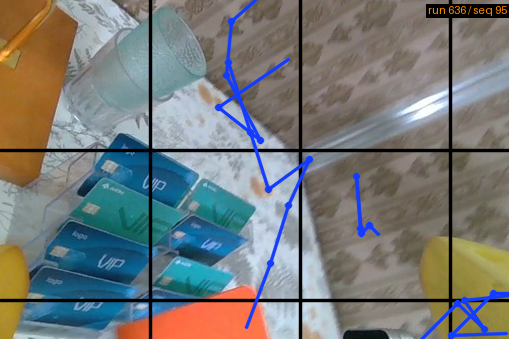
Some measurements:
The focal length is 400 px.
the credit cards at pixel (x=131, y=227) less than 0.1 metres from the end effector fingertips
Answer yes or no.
No

